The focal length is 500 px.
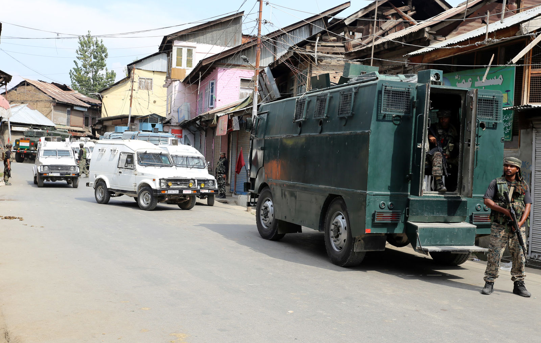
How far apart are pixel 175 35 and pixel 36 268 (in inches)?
1456

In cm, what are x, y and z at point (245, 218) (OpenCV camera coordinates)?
(-80, 149, 1578)

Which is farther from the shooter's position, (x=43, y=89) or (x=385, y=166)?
(x=43, y=89)

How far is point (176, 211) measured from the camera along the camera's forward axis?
53.6 ft

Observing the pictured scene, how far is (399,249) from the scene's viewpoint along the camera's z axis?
36.7ft

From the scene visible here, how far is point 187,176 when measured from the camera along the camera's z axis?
1645cm

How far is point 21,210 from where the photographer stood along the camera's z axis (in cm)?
1512

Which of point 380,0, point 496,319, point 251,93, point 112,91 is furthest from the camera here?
point 112,91

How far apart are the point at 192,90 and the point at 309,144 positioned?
33.1 m

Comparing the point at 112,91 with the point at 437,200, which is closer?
the point at 437,200

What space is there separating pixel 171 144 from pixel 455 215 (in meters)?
14.9

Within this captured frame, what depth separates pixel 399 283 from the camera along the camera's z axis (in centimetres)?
733

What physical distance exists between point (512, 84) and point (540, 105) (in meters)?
2.24

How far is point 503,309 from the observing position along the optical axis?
20.0 feet

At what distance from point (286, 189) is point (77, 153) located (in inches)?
1098

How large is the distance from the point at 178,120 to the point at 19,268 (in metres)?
35.0

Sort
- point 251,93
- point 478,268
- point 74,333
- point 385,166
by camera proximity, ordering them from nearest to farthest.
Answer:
1. point 74,333
2. point 385,166
3. point 478,268
4. point 251,93

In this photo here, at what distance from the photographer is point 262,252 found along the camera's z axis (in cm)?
961

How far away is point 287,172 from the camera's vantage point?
34.4 ft

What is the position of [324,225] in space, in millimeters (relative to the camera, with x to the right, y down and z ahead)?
(991, 991, 9109)

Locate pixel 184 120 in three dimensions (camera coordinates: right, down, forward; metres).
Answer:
(-7.03, -4.17, 40.34)

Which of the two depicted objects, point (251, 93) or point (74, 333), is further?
point (251, 93)

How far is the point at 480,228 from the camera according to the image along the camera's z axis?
8.20 meters
